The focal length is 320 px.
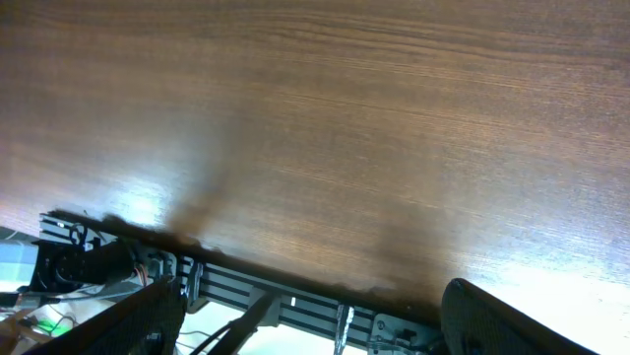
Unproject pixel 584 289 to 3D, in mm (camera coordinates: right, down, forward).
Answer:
(305, 126, 355)

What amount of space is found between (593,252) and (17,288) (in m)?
0.649

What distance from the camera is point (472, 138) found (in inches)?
14.57

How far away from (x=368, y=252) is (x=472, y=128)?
0.651ft

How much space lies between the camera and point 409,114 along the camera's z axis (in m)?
0.387

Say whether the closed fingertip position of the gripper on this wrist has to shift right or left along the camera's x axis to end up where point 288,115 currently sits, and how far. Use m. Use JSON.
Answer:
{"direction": "left", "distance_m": 0.031}

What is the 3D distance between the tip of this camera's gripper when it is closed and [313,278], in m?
0.370

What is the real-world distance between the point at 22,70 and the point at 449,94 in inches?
28.02

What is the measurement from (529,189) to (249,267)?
0.379m

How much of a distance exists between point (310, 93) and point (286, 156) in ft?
0.295

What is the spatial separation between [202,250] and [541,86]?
497mm

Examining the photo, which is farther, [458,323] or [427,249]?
[427,249]

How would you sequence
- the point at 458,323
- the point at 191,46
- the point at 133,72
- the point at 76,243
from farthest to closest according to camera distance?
the point at 76,243 > the point at 133,72 > the point at 191,46 > the point at 458,323

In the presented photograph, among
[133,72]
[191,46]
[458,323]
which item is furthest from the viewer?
[133,72]

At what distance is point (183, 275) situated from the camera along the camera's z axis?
1.602 ft

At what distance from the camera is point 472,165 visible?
1.224 feet

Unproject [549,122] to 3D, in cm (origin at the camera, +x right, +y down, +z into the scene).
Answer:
(26.0, -5.9, 34.6)

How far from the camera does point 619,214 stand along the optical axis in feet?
1.108

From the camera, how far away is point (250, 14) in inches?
16.98

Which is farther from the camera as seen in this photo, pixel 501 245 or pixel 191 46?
pixel 191 46

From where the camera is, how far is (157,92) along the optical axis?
0.489 meters

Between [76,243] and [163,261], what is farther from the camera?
[76,243]

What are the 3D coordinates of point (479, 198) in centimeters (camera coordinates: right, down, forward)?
(19.8, 2.6, 37.5)

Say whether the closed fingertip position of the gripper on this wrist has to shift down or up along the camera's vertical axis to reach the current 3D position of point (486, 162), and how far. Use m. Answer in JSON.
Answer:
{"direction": "up", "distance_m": 0.052}

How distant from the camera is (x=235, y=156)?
1.516 ft

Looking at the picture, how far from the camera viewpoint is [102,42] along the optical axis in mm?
508

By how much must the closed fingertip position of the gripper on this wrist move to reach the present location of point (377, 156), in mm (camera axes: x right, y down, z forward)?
(83, -61, 309)
